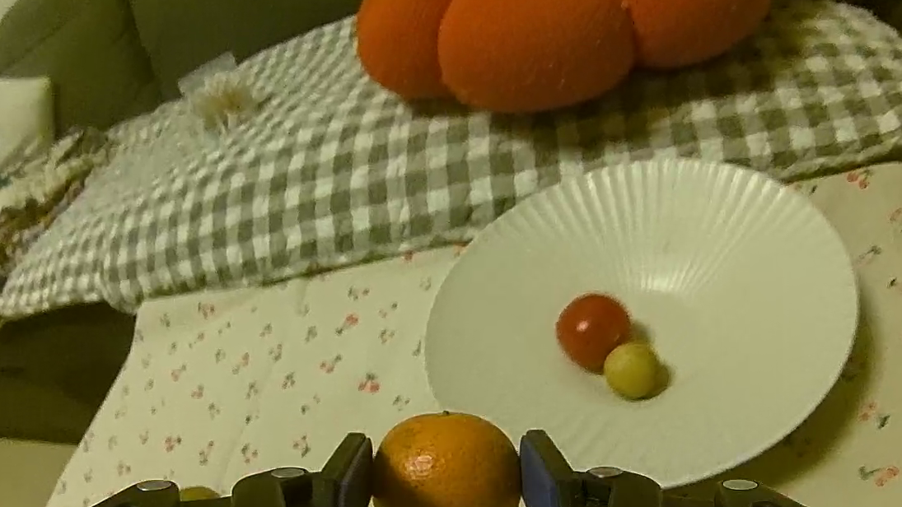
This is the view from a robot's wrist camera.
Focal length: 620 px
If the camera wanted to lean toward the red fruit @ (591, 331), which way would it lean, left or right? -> right
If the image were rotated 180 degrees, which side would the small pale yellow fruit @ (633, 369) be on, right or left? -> left
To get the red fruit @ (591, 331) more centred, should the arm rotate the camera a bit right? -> yes
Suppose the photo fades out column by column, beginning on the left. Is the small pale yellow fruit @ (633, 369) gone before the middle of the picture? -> no
